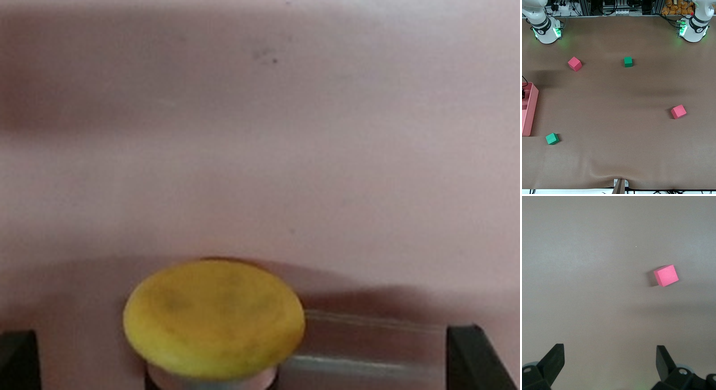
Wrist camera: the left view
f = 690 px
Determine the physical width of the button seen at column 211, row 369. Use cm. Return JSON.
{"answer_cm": 3.9}
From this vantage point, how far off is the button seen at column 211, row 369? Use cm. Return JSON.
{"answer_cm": 14.0}
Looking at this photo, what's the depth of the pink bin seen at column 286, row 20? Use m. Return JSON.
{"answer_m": 0.163}
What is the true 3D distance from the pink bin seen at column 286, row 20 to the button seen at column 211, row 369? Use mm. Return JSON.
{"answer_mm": 78}
